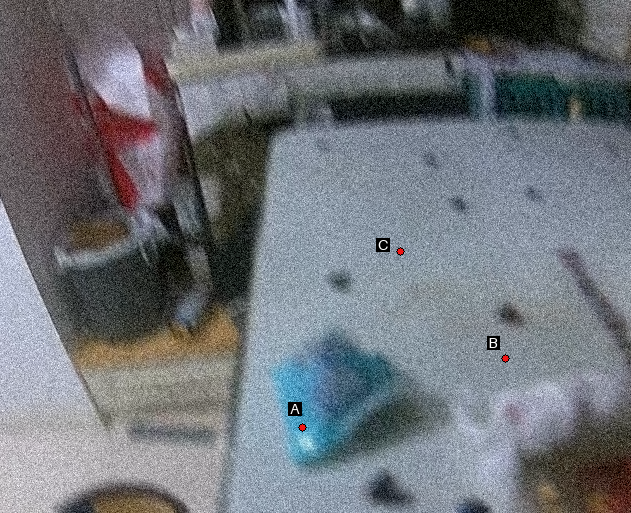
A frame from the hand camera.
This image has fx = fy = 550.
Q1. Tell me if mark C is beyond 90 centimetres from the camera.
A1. No.

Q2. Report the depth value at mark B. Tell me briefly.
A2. Depth: 44.1 centimetres.

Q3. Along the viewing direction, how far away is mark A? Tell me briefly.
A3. Somewhere near 37.8 centimetres.

